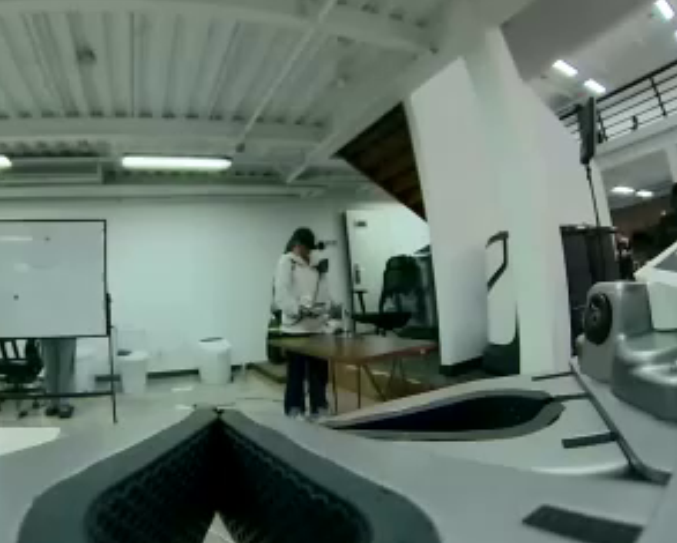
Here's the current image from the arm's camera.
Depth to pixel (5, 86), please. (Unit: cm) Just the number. 168.0
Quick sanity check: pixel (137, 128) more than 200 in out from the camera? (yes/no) No.
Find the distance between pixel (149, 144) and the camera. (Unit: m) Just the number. 3.356
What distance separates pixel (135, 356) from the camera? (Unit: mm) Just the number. 3485
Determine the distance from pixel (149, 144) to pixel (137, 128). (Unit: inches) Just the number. 25.7
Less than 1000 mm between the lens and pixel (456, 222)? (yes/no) No.
